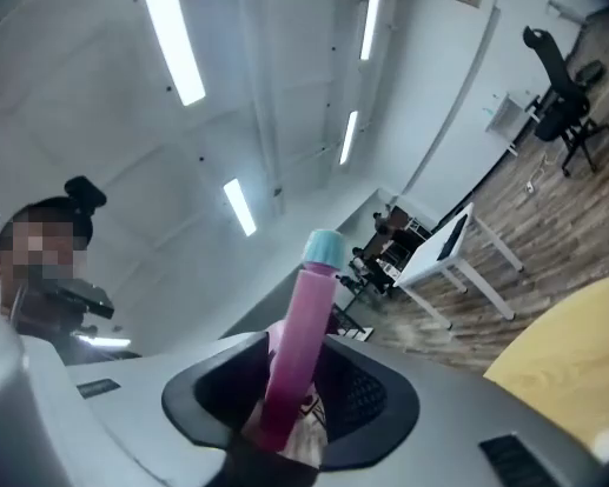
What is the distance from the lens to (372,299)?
203.95 inches

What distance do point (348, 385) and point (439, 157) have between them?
536.6 cm

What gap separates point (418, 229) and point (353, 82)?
4444mm

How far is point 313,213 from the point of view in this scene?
4.964 m

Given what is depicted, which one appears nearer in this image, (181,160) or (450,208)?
(181,160)

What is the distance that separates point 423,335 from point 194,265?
4398 millimetres

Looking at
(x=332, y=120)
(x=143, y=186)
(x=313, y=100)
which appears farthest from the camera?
(x=332, y=120)

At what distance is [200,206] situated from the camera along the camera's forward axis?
9.594ft

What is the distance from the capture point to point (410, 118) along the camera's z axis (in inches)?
137.67

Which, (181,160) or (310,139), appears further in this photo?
(310,139)

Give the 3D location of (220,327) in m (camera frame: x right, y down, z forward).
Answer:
(-1.826, 1.882, 3.516)

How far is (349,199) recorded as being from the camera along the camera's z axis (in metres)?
5.280

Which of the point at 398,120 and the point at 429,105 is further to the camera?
the point at 398,120

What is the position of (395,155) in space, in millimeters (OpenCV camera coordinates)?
(2595, -2460, 4505)

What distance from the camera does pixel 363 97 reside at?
3503mm

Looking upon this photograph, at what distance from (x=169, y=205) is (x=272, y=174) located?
2085 mm

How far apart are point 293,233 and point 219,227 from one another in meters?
1.885

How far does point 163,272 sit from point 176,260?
1.308ft

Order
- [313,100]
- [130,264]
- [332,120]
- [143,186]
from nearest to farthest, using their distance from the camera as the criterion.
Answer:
1. [143,186]
2. [130,264]
3. [313,100]
4. [332,120]

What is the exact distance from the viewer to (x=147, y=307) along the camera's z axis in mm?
3057

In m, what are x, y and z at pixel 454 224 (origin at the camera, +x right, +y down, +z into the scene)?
(1.332, -0.164, 1.346)

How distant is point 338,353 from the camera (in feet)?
0.242

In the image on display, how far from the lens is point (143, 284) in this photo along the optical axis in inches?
111.37
